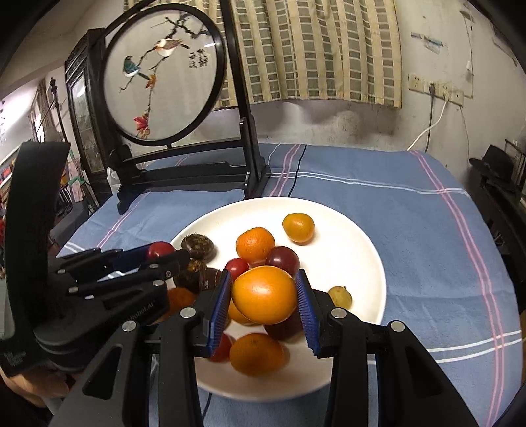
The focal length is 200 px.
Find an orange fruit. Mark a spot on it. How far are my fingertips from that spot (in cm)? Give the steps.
Where the fingertips would meet: pixel (265, 279), depth ≈ 12.9 cm
Orange fruit: pixel (263, 292), depth ≈ 10.1 cm
Ahead = object depth - fingertip depth = 10.1 - 12.9 = -2.8 cm
Right of the fingertips ≈ -0.1 cm
Down from the fingertips ≈ -0.1 cm
Total distance = sqrt(ahead^2 + right^2 + down^2) = sqrt((-2.8)^2 + (-0.1)^2 + (-0.1)^2) = 2.8 cm
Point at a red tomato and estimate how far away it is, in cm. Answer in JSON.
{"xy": [236, 266], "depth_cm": 21.3}
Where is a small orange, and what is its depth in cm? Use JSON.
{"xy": [256, 355], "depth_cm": 12.9}
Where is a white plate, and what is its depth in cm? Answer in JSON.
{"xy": [340, 255], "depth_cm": 22.8}
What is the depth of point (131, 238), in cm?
32.1
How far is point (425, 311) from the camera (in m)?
0.155
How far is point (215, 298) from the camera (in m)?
0.088
